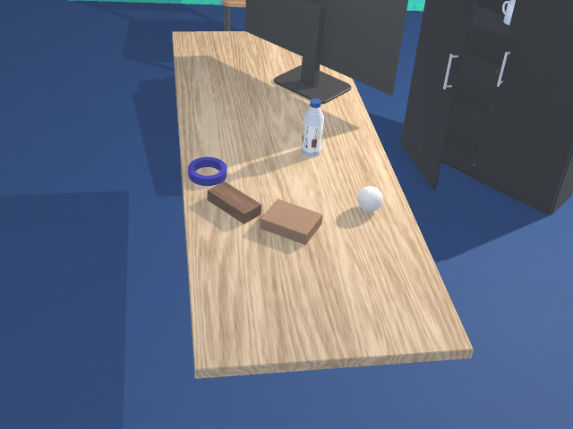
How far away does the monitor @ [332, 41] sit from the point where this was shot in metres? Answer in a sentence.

I'd say 2.40 m.

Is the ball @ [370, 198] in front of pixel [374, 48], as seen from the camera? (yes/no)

Yes

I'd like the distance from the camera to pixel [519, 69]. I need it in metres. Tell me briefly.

About 3.09 m from the camera.

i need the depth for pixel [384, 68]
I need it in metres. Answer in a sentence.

Its depth is about 2.31 m.

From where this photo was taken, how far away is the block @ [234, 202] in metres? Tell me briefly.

Maybe 1.96 m.

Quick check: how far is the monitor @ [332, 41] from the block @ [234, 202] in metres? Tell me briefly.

Roughly 0.73 m in a straight line.

